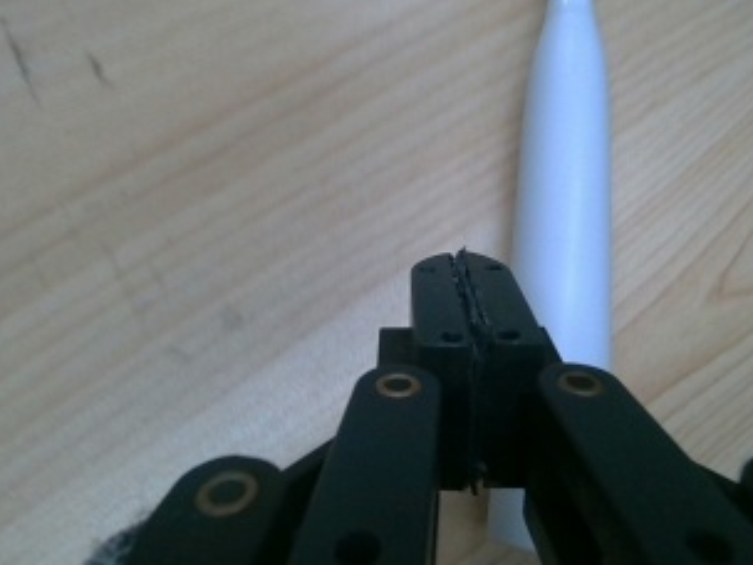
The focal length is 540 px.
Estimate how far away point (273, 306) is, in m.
0.146
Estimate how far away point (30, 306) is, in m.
0.145
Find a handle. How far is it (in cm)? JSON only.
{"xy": [563, 204], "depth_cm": 13.9}
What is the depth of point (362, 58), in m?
0.178
